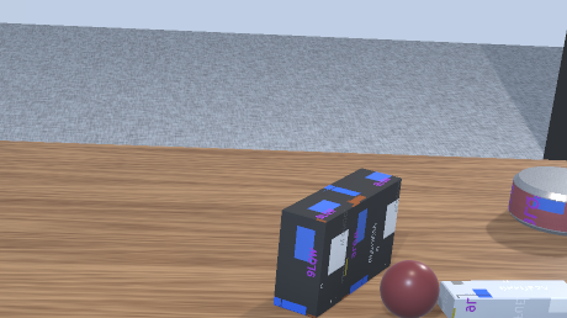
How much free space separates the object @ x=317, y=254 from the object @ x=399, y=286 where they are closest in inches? 1
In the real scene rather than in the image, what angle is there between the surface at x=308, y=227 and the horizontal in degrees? 90
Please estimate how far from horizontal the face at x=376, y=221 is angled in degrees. 90
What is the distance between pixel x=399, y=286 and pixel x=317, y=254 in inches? 2
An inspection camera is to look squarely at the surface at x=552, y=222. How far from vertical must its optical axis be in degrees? 90
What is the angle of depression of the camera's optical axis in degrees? 18
